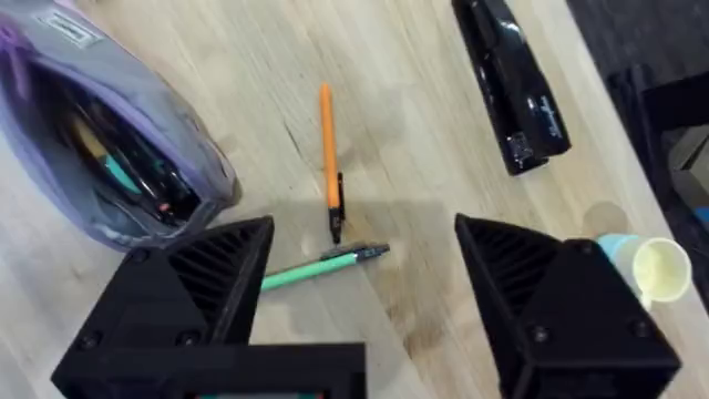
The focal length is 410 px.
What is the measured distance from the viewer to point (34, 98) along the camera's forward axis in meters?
0.26

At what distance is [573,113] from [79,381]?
17.81 inches

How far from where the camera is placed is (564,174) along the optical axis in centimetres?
41.8

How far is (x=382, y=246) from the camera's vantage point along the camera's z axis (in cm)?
37.5

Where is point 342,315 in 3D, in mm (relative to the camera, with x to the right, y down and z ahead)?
(-15, 112, 374)

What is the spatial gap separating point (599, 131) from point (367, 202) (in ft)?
0.86

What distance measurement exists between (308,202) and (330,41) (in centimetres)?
15.0

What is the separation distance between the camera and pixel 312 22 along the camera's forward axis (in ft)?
1.22

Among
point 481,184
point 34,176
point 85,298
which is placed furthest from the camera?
point 481,184

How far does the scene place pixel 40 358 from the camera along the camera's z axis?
1.078 feet

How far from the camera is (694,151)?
1342mm

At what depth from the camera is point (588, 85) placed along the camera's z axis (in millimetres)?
425

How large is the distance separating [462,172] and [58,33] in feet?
1.12

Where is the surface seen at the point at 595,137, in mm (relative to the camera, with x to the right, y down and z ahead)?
(248, -59, 426)

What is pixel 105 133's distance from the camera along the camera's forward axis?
29.7 centimetres

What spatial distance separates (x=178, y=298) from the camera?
128mm

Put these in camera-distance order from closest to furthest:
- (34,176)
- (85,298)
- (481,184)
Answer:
(34,176) → (85,298) → (481,184)

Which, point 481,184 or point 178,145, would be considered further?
point 481,184

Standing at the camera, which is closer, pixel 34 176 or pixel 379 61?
pixel 34 176

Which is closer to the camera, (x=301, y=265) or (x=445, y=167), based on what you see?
(x=301, y=265)

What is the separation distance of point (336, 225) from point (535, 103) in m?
0.20

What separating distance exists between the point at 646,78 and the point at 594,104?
4.378 ft

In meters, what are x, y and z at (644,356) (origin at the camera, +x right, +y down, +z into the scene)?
(0.074, 0.042, 0.105)
